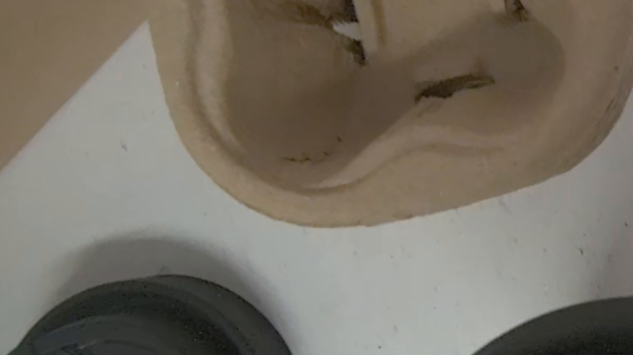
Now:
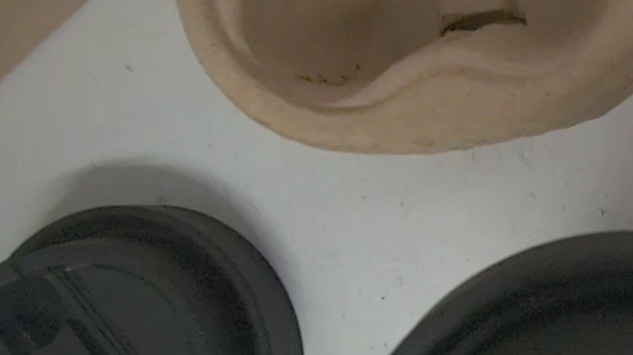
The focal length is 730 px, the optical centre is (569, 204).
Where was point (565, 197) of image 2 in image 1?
[545, 239]
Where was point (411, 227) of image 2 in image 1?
[402, 278]
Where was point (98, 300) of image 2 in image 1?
out of view
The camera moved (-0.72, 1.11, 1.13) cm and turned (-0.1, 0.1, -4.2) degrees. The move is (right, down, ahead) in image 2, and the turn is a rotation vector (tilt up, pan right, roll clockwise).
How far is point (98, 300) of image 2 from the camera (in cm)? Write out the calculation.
Match in image 1: out of view, so can't triangulate
Estimated depth ≈ 19.2 cm
